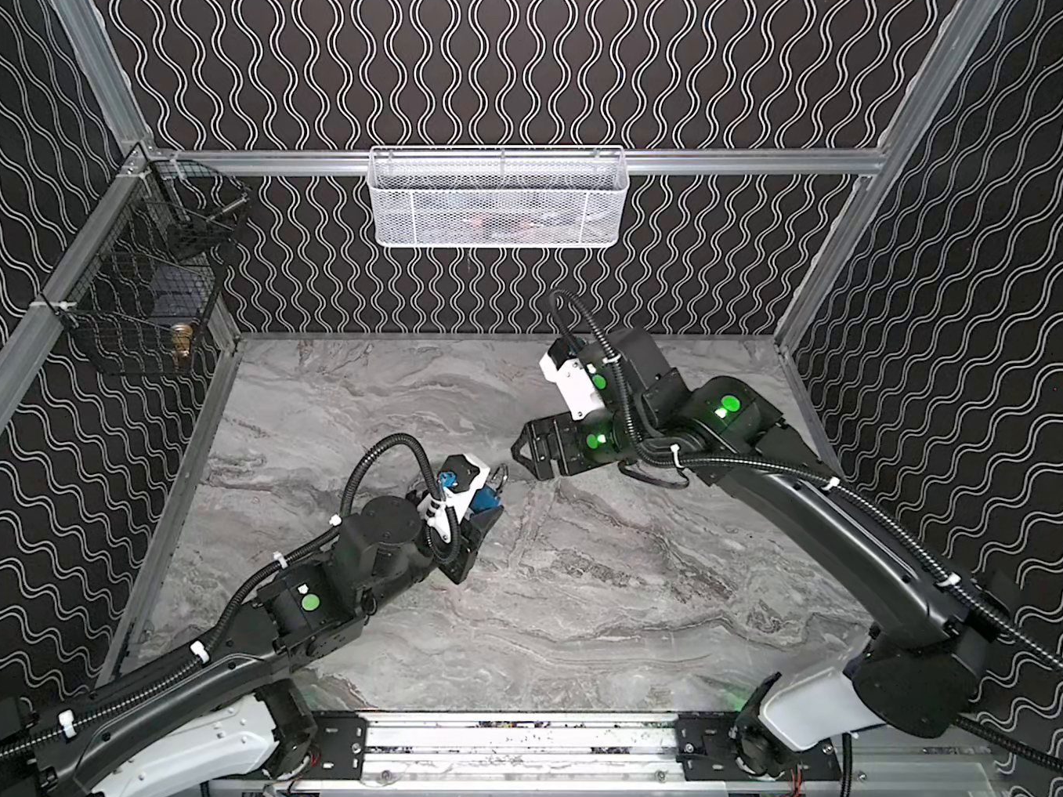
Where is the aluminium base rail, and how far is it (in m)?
(403, 751), 0.767 m
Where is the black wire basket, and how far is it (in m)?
(135, 302), 0.942 m
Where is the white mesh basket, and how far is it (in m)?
(582, 209), 0.883 m
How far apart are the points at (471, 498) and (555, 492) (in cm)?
41.1
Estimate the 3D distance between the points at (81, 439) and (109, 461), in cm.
7.0
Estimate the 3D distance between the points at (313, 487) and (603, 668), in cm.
54.3
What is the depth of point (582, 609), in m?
0.88
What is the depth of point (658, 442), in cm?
49.8
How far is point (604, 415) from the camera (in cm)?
59.3
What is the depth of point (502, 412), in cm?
110.2
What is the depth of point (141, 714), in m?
0.45
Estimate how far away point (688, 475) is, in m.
0.48
